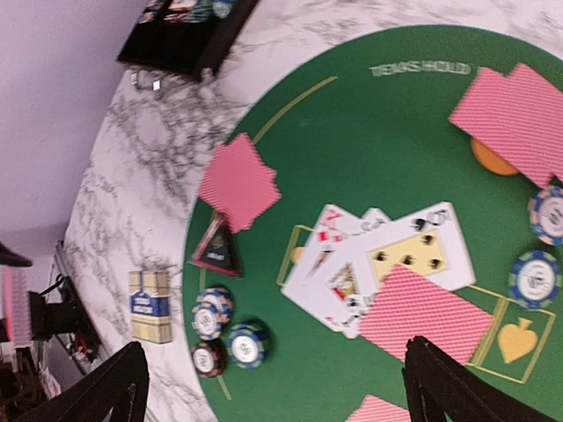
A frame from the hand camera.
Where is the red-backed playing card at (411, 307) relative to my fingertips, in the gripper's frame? right: 0.101 m / down: 0.066 m / forward: 0.087 m
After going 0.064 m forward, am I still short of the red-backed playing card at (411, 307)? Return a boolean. true
